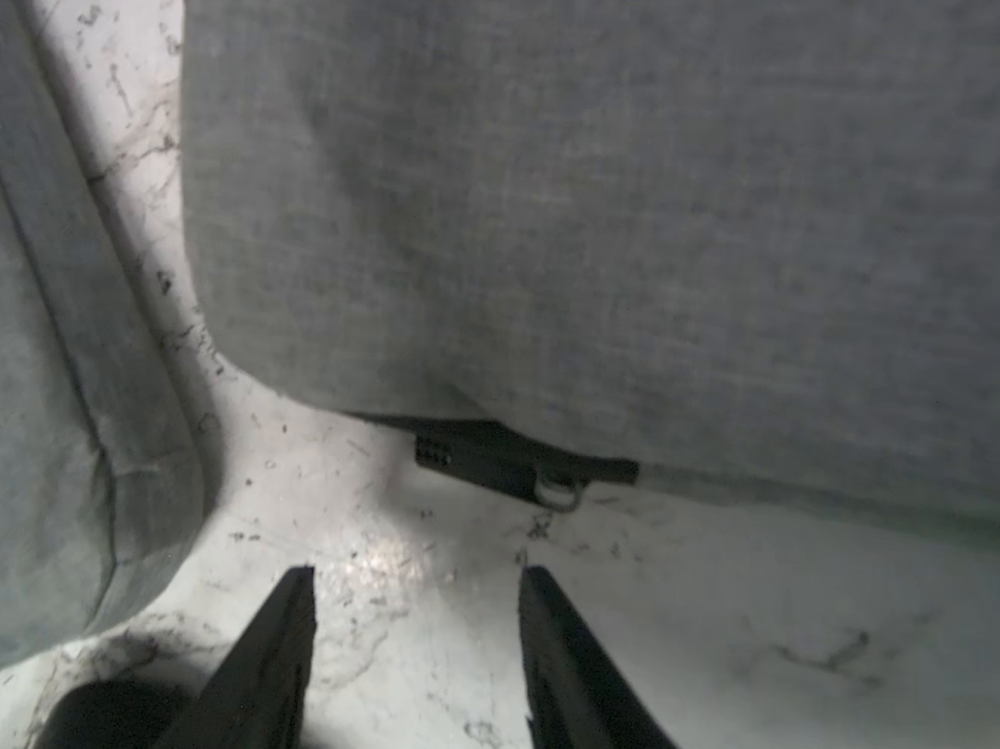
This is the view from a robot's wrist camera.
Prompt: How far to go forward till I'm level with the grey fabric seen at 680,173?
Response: 0.014 meters forward.

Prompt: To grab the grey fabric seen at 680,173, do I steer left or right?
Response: Right, no doubt.

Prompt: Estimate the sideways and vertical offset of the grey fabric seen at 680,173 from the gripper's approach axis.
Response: The gripper should go 0.037 meters right and 0.073 meters up.

